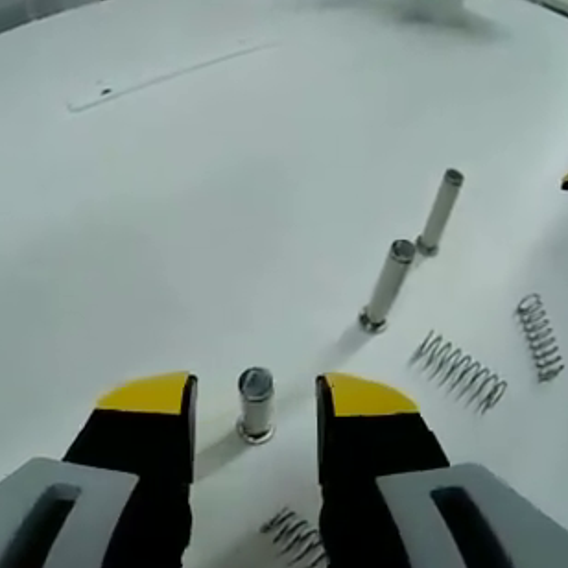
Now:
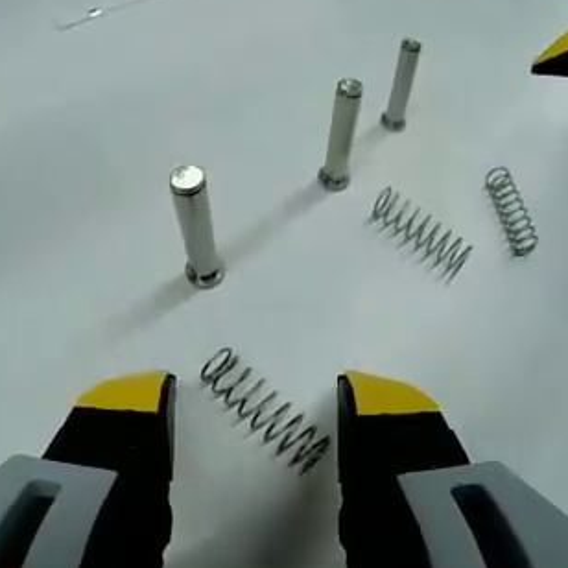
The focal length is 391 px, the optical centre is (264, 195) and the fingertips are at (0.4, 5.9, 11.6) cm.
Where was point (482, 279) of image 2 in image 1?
[511, 409]
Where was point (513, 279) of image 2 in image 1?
[538, 404]
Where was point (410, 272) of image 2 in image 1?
[447, 409]
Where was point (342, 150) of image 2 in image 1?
[387, 300]
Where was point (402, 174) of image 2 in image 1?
[438, 305]
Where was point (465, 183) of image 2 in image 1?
[496, 309]
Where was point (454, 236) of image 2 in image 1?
[489, 374]
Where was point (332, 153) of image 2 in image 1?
[377, 302]
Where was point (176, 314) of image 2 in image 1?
[229, 469]
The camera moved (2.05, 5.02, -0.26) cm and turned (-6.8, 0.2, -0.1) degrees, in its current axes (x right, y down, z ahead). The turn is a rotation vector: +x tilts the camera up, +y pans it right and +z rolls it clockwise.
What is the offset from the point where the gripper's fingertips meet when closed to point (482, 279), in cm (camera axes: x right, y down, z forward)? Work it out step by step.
In image 1: (511, 409)
Lens distortion: too large to triangulate
Depth by eye ~ 15.9 cm
Right of the camera ~ 10.1 cm
Down from the camera ~ 3.9 cm
Offset = (right, down, depth) - fingertips = (10.1, 3.9, 15.9) - (0.4, 5.9, 11.6) = (9.7, -2.0, 4.3) cm
Between the fingers? no
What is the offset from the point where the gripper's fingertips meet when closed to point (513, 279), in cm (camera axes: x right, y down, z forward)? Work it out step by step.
In image 1: (538, 404)
Lens distortion: too large to triangulate
Depth by eye ~ 15.9 cm
Right of the camera ~ 12.1 cm
Down from the camera ~ 4.1 cm
Offset = (right, down, depth) - fingertips = (12.1, 4.1, 15.9) - (0.4, 5.9, 11.6) = (11.7, -1.8, 4.3) cm
Between the fingers? no
